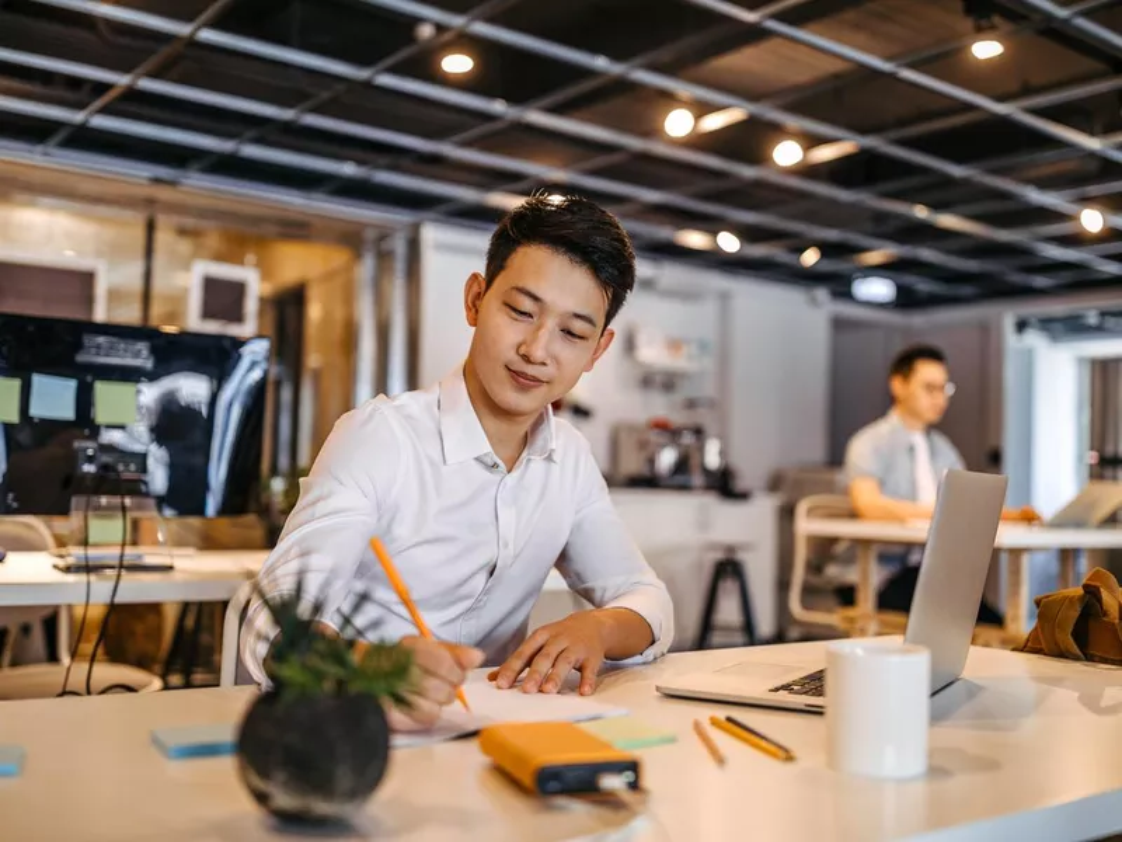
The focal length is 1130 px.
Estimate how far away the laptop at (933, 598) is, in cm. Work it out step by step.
Edges: (687, 699), (996, 474)
Physical span ~ 42.4 cm
Apparent span = sqrt((996 - 687)**2 + (699 - 474)**2) = 382 px
Distance = focal length * physical span / apparent span = 1130 * 42.4 / 382 = 125.4 cm
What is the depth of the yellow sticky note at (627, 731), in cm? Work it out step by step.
Edges: (580, 723), (675, 739)
Physical span ~ 9.0 cm
Apparent span = sqrt((675 - 580)**2 + (739 - 723)**2) = 96 px
Distance = focal length * physical span / apparent span = 1130 * 9.0 / 96 = 105.9 cm
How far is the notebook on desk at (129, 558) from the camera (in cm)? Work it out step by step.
Edges: (54, 561), (173, 559)
Physical span ~ 27.6 cm
Apparent span = sqrt((173 - 54)**2 + (561 - 559)**2) = 119 px
Distance = focal length * physical span / apparent span = 1130 * 27.6 / 119 = 262.1 cm
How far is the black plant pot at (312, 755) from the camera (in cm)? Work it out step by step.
Edges: (235, 755), (389, 755)
Physical span ~ 9.9 cm
Apparent span = 389 - 235 = 154 px
Distance = focal length * physical span / apparent span = 1130 * 9.9 / 154 = 72.6 cm
